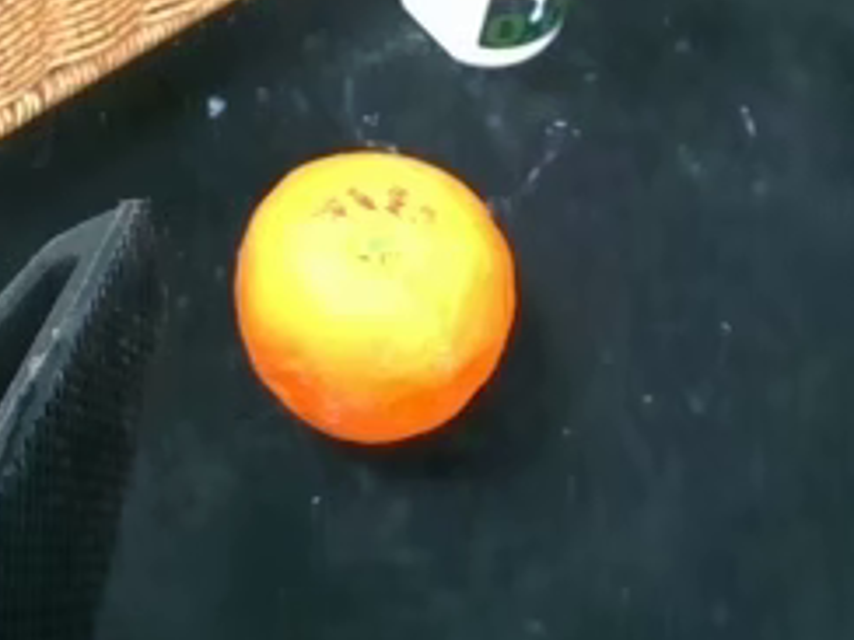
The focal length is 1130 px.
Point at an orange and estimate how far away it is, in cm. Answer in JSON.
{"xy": [379, 295], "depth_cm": 26.6}
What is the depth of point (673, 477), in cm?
32.9
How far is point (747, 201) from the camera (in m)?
0.376
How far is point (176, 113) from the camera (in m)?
0.355
